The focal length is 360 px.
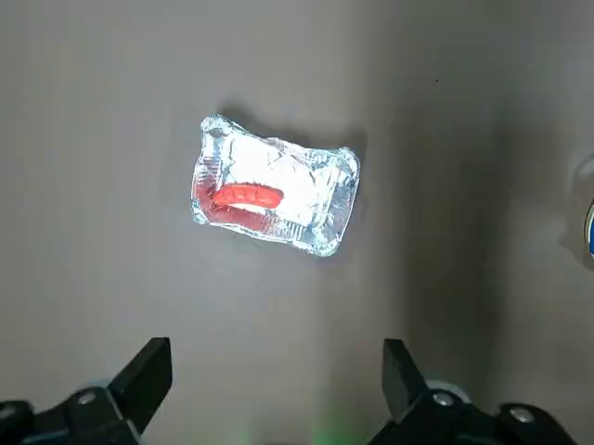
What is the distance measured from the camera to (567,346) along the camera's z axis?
594mm

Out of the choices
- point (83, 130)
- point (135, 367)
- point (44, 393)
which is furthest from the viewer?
point (44, 393)

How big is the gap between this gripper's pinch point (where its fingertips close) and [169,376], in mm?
46

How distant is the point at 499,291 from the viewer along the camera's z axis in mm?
573

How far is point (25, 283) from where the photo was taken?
23.56 inches

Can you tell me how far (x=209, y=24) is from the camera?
0.49m

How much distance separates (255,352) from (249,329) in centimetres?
4.5

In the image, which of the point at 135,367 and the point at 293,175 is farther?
the point at 293,175

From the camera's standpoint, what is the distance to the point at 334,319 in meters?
0.60

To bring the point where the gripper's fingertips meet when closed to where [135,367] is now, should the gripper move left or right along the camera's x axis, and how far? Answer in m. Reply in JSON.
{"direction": "left", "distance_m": 0.044}

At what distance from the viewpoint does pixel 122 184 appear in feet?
1.81

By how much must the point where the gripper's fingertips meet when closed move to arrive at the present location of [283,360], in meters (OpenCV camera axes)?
(-0.018, 0.178, 0.464)

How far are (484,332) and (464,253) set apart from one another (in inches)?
5.73

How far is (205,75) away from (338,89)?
18.9 centimetres

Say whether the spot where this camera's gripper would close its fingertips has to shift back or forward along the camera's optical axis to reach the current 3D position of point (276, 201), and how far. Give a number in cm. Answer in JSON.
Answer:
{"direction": "forward", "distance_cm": 37.6}

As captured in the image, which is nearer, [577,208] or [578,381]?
[577,208]

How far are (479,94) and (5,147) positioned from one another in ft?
2.30

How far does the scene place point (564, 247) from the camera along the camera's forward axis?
0.55 m

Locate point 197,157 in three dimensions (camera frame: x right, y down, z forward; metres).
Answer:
(-0.151, -0.106, 0.538)

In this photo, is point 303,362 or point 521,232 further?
point 303,362

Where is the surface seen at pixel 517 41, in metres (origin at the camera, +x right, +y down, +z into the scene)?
(0.295, -0.252, 0.482)

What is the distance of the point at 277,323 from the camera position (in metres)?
0.60

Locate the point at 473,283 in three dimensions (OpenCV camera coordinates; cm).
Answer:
(27.9, 8.9, 57.2)

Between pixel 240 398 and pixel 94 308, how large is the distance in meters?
0.30

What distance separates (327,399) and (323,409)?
0.02 meters

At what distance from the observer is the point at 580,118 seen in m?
0.50

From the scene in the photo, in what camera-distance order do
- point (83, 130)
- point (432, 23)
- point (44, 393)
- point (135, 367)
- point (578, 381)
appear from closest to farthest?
point (135, 367)
point (432, 23)
point (83, 130)
point (578, 381)
point (44, 393)
